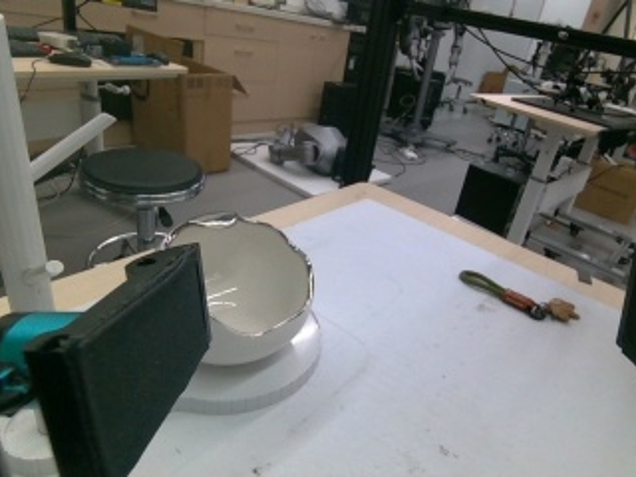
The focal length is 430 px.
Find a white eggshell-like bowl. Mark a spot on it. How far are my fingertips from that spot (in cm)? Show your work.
Where the fingertips would meet: at (406, 267), depth ≈ 11.4 cm
White eggshell-like bowl: at (257, 269), depth ≈ 40.6 cm
Forward = object depth − fingertip depth = 40.6 − 11.4 = 29.2 cm
Right of the fingertips ≈ -11.5 cm
Down from the fingertips ≈ 2.1 cm
Straight-line distance = √(forward² + right² + down²) = √(29.2² + (-11.5)² + 2.1²) = 31.5 cm
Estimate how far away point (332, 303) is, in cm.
49.3
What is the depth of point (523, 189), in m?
2.266
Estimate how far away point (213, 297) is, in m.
0.395
